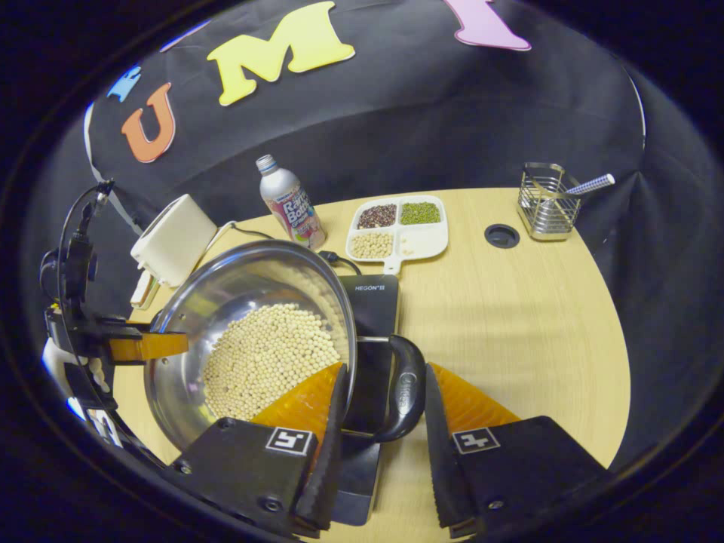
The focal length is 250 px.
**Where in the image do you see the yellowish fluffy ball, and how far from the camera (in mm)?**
No yellowish fluffy ball in this image.

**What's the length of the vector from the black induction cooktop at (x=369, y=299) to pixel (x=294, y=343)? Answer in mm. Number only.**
98

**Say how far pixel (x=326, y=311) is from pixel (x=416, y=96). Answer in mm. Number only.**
485

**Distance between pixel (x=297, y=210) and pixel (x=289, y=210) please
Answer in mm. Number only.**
12

